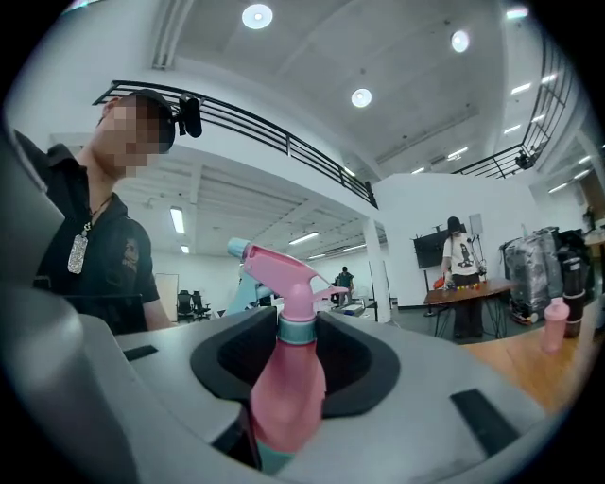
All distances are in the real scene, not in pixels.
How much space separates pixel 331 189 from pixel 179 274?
212.60 inches

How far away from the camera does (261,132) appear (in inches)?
67.39

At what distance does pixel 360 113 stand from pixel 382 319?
527.0 cm

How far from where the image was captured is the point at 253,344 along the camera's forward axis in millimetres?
61

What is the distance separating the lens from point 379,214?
11.548ft

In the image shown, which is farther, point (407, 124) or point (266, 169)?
point (407, 124)

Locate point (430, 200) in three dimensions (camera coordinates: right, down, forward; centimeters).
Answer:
(299.5, -88.4, 251.3)

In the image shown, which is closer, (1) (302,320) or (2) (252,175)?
(1) (302,320)

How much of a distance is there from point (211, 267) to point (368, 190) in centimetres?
590.0

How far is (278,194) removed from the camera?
2233mm

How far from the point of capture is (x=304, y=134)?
2811 millimetres

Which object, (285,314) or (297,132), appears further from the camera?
(297,132)

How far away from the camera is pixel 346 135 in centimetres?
355.6

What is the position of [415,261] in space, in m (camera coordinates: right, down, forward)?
(2.712, 0.509, 2.772)

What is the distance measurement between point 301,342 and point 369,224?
348.9cm

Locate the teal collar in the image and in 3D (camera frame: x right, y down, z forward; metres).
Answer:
(297, 328), at (-0.001, 0.055, 0.080)

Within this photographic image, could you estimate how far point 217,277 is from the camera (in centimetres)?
482.9

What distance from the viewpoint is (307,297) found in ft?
0.295
